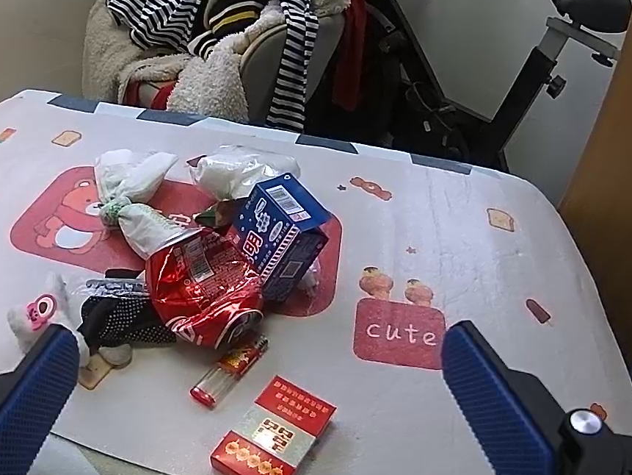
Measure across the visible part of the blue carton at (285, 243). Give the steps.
Real size ≈ 8.7 cm
Edges: (241, 209), (312, 264)
Size in the image = sqrt((312 - 241)^2 + (264 - 209)^2) = 90 px
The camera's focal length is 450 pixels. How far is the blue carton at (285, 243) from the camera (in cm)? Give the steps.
Depth = focal length * real size / size in the image = 450 * 8.7 / 90 = 43.5 cm
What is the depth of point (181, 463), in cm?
29.9
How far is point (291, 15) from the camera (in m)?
0.841
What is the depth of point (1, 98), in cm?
112.7
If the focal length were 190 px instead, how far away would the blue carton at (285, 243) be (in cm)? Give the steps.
Depth = focal length * real size / size in the image = 190 * 8.7 / 90 = 18.4 cm
